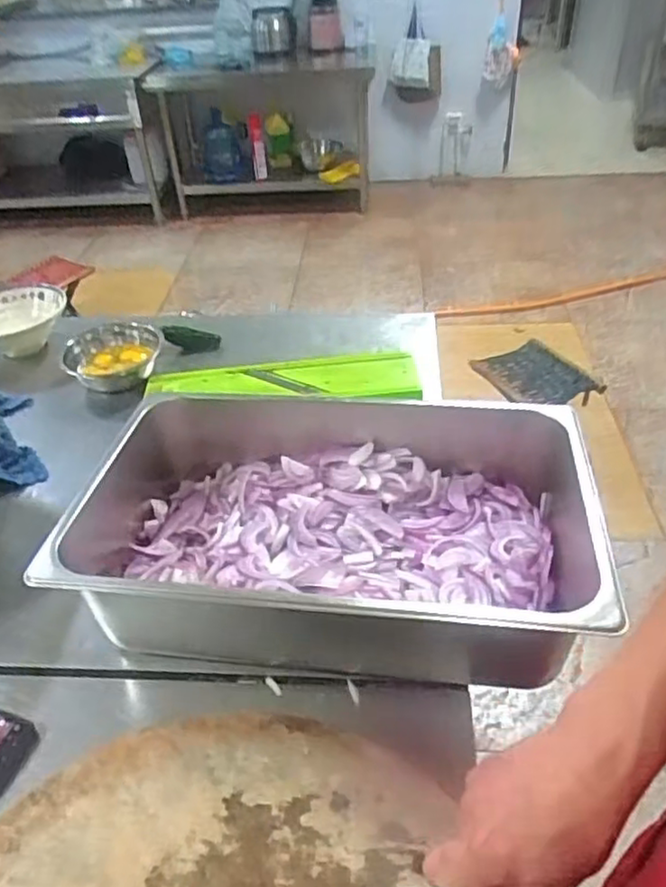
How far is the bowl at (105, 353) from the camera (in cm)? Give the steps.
Opposite edges: (62, 357), (157, 357)
True size ~ 16.8 cm
Size in the image = 157 - 62 = 95 px
Focal length ~ 660 px
Distance from the camera = focal length * true size / size in the image = 660 * 16.8 / 95 = 116.7 cm
